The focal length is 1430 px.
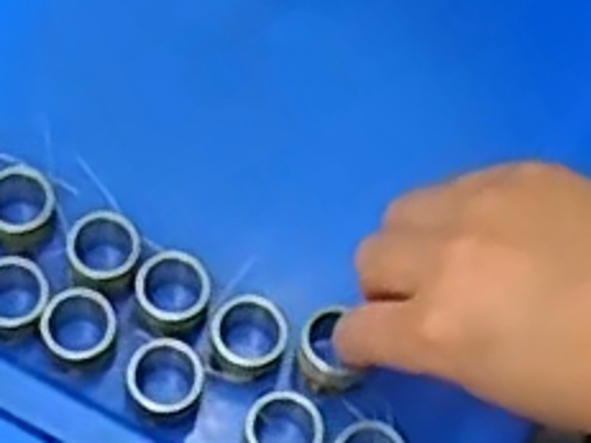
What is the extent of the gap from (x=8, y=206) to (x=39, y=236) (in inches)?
0.61

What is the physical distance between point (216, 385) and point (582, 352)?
136mm

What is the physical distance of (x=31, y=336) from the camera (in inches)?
18.89

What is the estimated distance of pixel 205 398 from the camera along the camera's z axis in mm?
487

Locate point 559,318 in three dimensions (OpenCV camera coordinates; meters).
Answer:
(0.071, 0.027, 0.402)

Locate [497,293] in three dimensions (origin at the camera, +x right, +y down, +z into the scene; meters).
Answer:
(0.055, 0.020, 0.403)

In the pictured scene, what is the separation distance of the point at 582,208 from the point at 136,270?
0.502 feet

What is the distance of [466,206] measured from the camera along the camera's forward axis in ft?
1.362

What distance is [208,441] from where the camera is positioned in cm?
48.2

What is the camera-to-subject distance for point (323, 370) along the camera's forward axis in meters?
0.473

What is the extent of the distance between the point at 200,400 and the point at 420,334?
10.6 cm

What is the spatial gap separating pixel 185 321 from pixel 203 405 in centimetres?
2.9

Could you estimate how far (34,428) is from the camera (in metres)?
0.470

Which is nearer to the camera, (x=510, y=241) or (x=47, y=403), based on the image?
(x=510, y=241)

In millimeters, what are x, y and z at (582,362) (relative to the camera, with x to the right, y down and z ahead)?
(77, 38, 401)

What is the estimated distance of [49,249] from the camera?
1.622 ft

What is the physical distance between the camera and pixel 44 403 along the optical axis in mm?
471

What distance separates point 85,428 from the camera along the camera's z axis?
0.464 m
